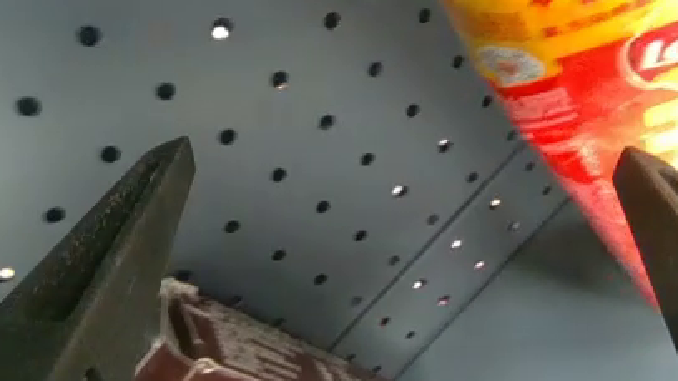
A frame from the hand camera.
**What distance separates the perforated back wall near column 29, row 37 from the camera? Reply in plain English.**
The depth of the perforated back wall near column 29, row 37 is 14.0 centimeters.

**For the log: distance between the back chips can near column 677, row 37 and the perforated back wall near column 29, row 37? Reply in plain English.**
Taking depth into account, the back chips can near column 677, row 37 and the perforated back wall near column 29, row 37 are 14.6 centimeters apart.

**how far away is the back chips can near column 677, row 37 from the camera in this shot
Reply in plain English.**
Seen from the camera, the back chips can near column 677, row 37 lies at a depth of 10.0 centimeters.

